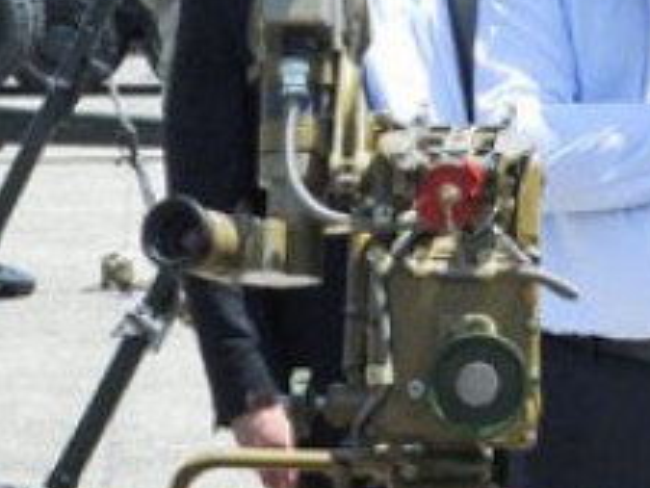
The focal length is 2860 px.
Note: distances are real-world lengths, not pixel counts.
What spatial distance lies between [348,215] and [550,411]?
1.04m

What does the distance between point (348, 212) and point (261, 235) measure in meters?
0.11

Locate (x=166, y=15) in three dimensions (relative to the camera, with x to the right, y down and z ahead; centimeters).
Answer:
(-51, -74, 923)

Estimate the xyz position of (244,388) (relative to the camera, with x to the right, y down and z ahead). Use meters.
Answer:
(-0.12, 0.22, 4.32)

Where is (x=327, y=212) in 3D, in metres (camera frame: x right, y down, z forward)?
(0.00, -0.03, 2.87)

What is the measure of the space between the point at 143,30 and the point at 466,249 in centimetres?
1013

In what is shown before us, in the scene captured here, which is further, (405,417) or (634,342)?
(634,342)

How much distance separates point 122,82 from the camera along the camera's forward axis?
27698 millimetres

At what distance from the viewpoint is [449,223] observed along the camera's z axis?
9.39ft

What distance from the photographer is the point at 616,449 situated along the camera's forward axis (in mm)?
3777

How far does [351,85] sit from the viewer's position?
299 centimetres

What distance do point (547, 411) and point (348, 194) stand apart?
984 mm

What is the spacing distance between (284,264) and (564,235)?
942mm

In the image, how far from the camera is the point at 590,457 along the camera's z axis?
3798 millimetres

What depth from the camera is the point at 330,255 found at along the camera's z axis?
418 cm

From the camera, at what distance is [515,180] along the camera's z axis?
2909 mm

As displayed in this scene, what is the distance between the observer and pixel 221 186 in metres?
4.38

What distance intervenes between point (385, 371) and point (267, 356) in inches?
60.9

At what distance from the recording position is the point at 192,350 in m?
10.9
